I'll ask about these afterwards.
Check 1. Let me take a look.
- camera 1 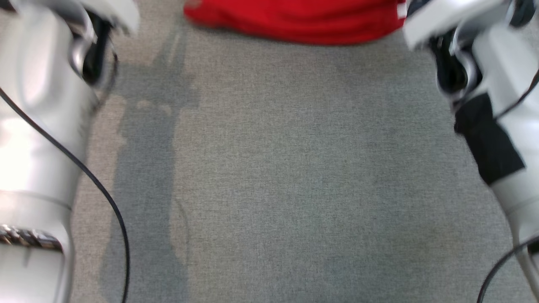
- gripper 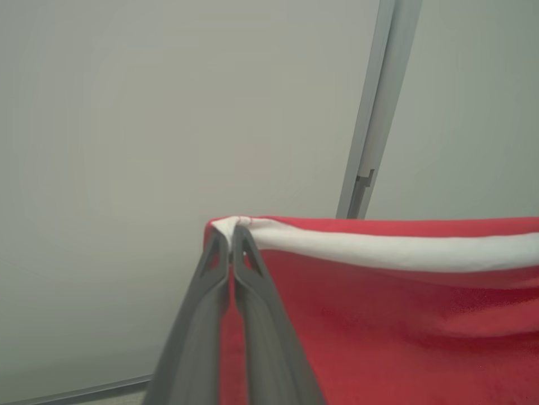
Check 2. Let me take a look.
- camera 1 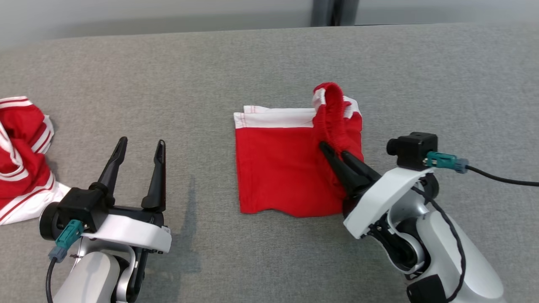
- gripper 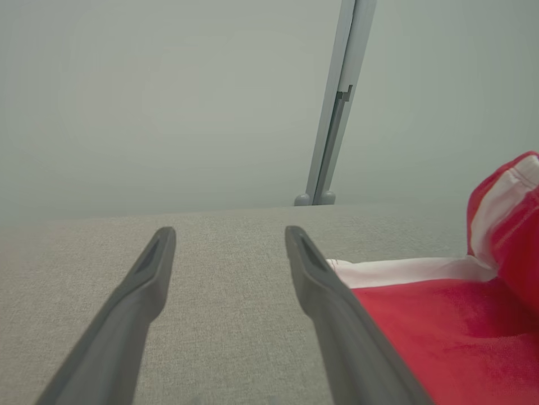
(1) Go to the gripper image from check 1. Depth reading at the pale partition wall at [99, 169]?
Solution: The distance from the camera to the pale partition wall at [99, 169] is 0.311 m.
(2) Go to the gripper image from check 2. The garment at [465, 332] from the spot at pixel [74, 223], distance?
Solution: The distance separating the garment at [465, 332] and the spot at pixel [74, 223] is roughly 0.427 m.
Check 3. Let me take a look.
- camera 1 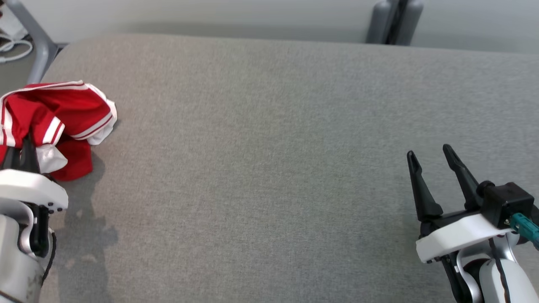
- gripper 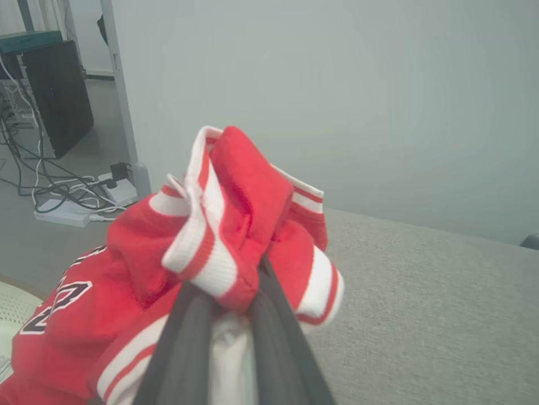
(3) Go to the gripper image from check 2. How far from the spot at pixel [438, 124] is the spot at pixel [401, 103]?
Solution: Straight-line distance, the spot at pixel [401, 103] to the spot at pixel [438, 124]: 0.136 m.
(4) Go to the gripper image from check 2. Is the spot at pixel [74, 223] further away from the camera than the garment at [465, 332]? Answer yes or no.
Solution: yes
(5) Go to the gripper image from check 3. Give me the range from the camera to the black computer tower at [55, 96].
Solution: Relative to the camera, the black computer tower at [55, 96] sits at a depth of 1.199 m.
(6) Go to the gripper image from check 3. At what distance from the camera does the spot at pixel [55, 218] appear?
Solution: The camera sees the spot at pixel [55, 218] at a depth of 0.849 m.
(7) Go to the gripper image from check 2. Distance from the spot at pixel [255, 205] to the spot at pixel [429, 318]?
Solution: From the spot at pixel [429, 318] to the spot at pixel [255, 205] it is 0.516 m.
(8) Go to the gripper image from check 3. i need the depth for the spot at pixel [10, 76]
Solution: The z-distance from the camera to the spot at pixel [10, 76] is 0.966 m.
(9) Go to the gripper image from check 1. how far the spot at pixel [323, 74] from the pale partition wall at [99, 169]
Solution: The real-world distance between the spot at pixel [323, 74] and the pale partition wall at [99, 169] is approximately 0.307 m.
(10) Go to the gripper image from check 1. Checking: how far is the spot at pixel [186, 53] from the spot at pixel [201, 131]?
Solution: From the spot at pixel [186, 53] to the spot at pixel [201, 131] it is 0.087 m.
